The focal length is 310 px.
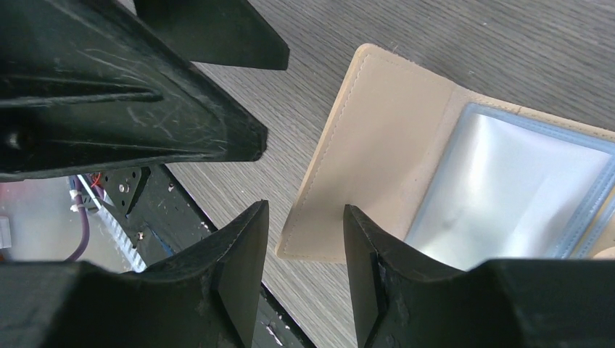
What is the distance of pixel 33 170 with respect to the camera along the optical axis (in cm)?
9.3

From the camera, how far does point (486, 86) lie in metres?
0.157

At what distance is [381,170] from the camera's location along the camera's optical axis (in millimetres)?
147

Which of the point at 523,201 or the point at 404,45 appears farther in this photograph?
the point at 404,45

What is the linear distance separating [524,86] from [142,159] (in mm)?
168

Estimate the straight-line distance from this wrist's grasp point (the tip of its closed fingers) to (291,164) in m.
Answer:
0.079

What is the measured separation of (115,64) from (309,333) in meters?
0.216

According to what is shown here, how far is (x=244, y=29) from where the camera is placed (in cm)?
15.4

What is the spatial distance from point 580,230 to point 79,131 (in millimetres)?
206

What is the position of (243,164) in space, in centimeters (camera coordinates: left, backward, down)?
(5.3, -25.0, -0.9)

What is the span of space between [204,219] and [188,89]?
212 millimetres

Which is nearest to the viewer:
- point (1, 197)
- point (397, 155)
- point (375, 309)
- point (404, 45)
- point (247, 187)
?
point (375, 309)

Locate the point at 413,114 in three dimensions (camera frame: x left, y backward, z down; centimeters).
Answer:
(-4.7, -14.1, -2.7)

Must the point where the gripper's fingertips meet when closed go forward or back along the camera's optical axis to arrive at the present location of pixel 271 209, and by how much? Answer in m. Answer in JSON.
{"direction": "forward", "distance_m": 0.089}

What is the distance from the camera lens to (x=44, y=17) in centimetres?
7.6

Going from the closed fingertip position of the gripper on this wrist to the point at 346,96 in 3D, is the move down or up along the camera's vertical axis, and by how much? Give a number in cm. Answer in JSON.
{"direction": "up", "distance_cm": 4.7}

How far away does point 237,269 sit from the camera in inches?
3.56

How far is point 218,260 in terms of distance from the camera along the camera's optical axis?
0.081 metres

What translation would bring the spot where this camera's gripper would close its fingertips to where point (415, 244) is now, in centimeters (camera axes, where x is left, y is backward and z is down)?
(-6.5, -3.3, 2.4)

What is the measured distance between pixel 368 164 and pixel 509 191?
0.076 m

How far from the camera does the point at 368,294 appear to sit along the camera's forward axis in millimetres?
86

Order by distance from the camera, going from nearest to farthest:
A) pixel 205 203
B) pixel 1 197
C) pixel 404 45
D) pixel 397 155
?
pixel 397 155 < pixel 404 45 < pixel 205 203 < pixel 1 197

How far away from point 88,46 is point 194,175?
8.28 inches

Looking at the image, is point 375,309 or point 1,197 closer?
point 375,309

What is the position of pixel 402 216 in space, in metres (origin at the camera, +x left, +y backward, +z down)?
(-0.052, -0.174, 0.023)

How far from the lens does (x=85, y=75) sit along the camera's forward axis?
8.6 cm

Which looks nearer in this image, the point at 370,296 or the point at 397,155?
the point at 370,296
